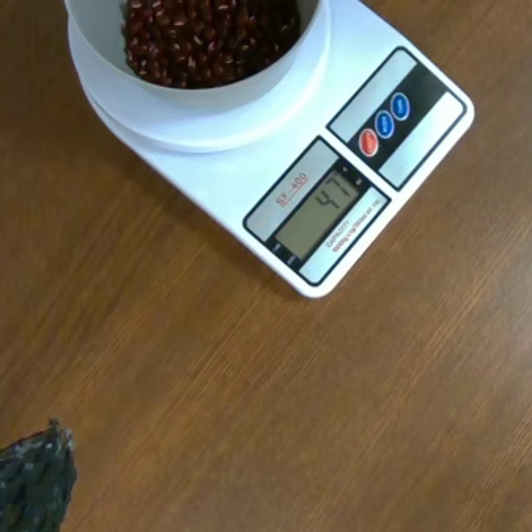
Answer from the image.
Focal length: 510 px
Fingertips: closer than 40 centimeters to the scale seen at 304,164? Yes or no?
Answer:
yes
